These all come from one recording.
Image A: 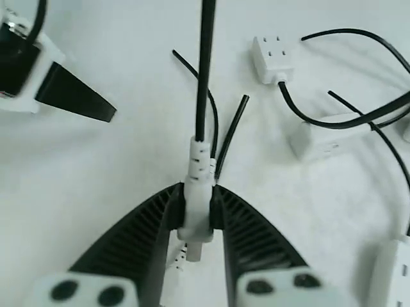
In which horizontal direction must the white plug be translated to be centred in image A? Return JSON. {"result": "left"}
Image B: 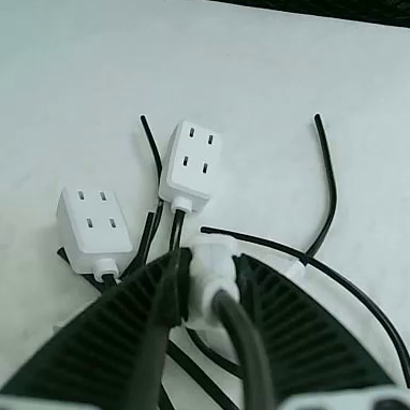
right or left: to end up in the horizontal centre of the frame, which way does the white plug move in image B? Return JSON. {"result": "right"}
